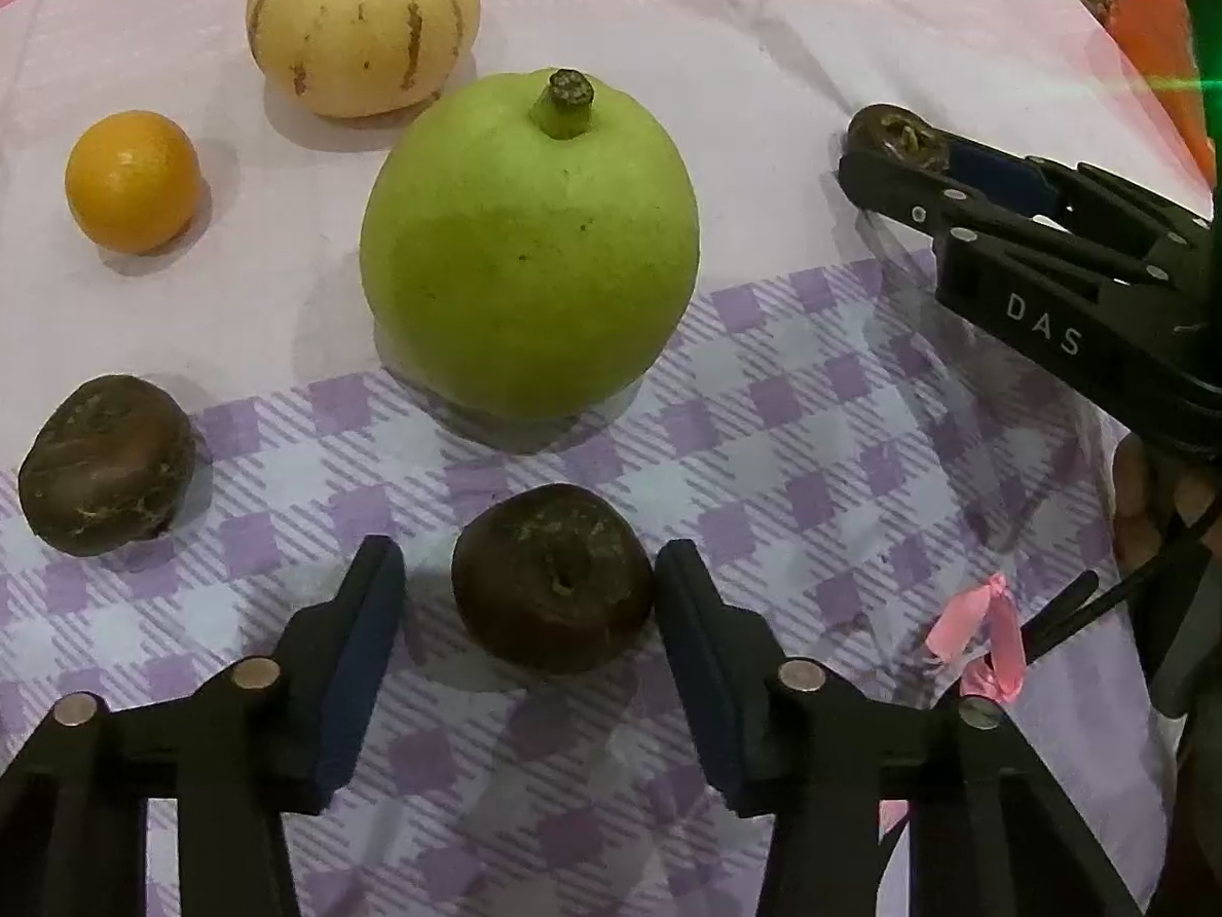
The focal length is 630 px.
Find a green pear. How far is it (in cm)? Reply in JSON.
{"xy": [531, 222], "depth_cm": 9.2}
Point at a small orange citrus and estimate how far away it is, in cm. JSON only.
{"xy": [132, 172], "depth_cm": 12.1}
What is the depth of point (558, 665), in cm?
10.1
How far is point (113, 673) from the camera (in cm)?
10.7
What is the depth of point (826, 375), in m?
0.154
